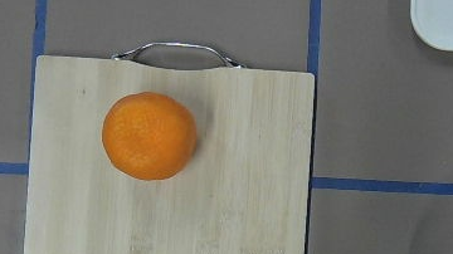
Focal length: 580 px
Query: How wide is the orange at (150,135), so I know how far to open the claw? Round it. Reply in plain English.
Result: Something like 7 centimeters.
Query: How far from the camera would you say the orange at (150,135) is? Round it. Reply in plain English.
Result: Somewhere near 44 centimeters.
